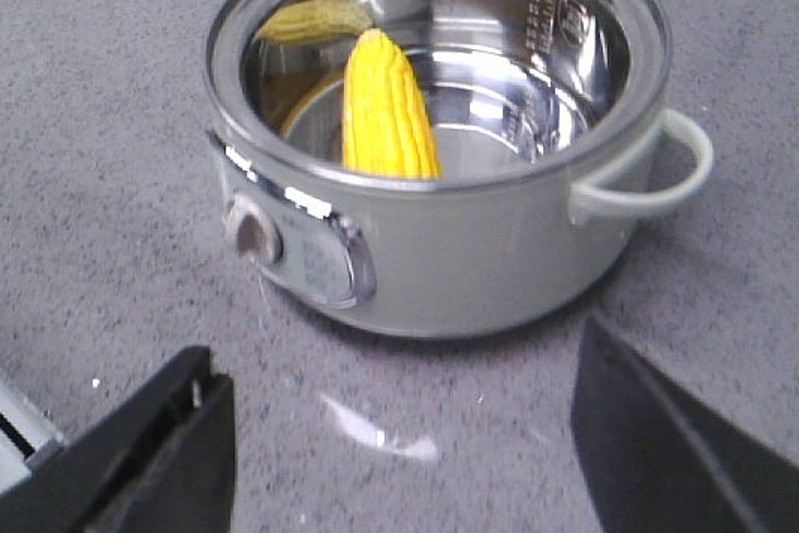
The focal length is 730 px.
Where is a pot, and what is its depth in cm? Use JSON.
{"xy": [533, 41], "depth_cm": 45.9}
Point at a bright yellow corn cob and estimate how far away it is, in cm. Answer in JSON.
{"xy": [386, 133], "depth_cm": 39.1}
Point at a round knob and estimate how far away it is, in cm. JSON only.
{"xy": [250, 228], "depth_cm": 35.5}
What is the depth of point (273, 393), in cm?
39.5
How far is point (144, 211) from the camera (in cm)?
49.1
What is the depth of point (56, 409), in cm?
39.7
